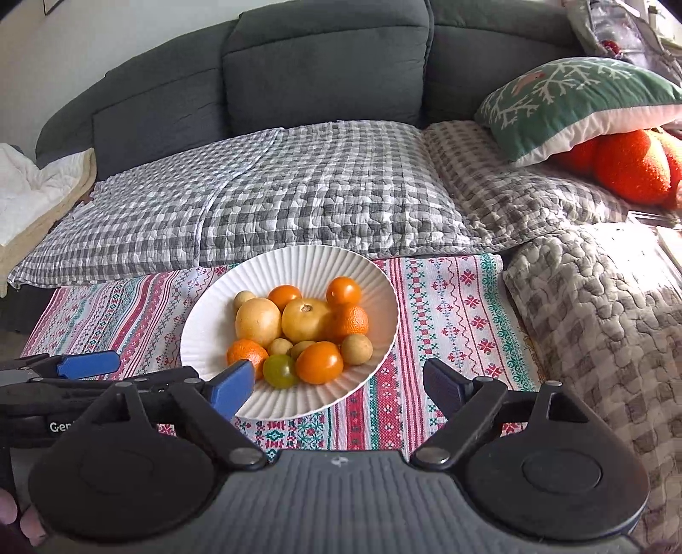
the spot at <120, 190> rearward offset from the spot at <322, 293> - 15 in
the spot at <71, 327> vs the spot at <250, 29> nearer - The spot at <71, 327>
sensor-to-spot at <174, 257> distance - 17 in
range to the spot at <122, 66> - 30 in
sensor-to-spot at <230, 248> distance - 16 in
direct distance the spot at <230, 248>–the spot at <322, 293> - 6 in
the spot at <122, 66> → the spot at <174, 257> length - 41 in
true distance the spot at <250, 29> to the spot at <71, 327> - 35 in
